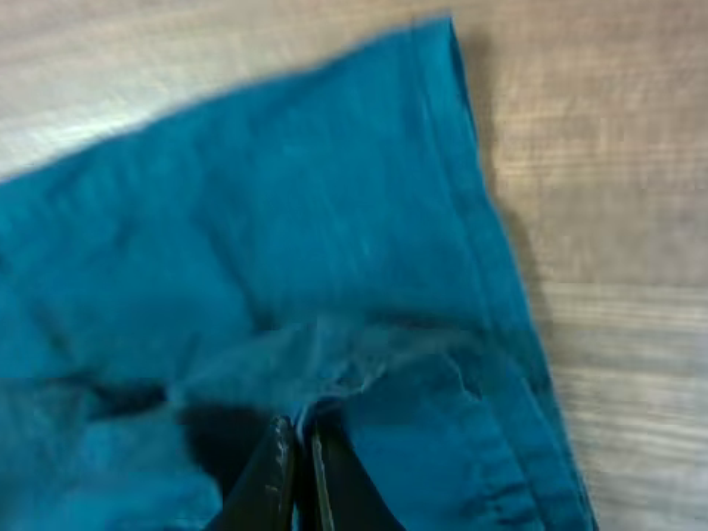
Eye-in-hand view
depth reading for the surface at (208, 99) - 173 mm.
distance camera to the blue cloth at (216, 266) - 173 mm.
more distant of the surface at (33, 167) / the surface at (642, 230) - The surface at (33, 167).
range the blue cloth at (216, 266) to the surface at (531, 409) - 115 mm.
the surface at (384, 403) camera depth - 153 mm.
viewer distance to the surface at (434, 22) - 155 mm.
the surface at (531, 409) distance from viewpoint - 146 mm.
